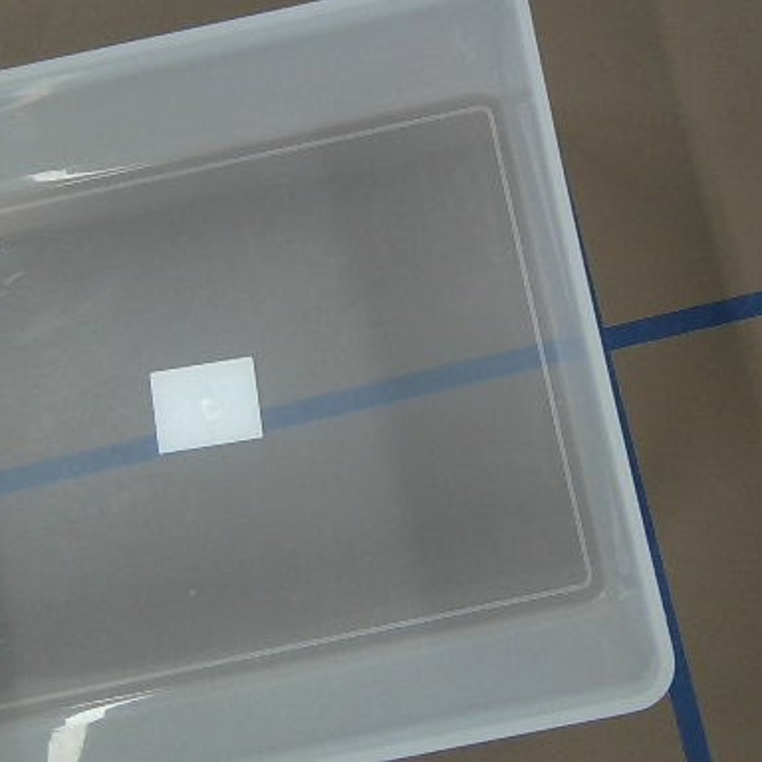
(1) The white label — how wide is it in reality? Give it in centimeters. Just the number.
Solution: 4
